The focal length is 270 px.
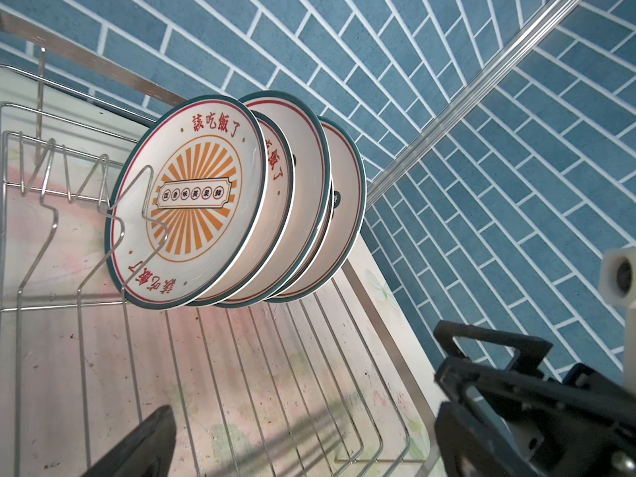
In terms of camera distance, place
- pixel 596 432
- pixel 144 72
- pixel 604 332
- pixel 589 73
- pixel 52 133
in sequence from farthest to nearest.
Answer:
pixel 589 73 → pixel 604 332 → pixel 144 72 → pixel 52 133 → pixel 596 432

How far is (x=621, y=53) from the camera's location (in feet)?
1.73

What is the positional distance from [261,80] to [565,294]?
65.1 cm

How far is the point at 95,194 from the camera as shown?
0.935 ft

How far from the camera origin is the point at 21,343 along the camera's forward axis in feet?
0.57

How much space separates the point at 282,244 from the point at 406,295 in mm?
566

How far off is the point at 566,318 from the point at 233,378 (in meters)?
0.59

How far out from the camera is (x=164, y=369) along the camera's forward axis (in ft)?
0.74

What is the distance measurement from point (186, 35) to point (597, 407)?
20.56 inches

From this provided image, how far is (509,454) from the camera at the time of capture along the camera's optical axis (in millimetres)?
62

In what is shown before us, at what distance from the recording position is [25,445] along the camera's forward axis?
147mm

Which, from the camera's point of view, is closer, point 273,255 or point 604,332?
point 273,255

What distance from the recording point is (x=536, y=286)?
0.54 meters

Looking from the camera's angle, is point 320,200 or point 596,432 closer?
point 596,432

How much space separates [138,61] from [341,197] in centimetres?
35.0

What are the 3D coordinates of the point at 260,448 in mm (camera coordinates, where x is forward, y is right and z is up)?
(238, -55, -187)

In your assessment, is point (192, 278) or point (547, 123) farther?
point (547, 123)

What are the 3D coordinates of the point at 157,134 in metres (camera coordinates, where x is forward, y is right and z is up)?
(0.264, -0.159, 0.095)

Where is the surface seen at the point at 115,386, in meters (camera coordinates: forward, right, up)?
(0.195, -0.160, -0.109)

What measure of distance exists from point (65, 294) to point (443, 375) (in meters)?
0.31

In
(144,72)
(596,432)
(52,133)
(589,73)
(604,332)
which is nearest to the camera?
(596,432)

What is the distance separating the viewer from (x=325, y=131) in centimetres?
26.7

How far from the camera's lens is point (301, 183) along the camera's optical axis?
22.8 cm
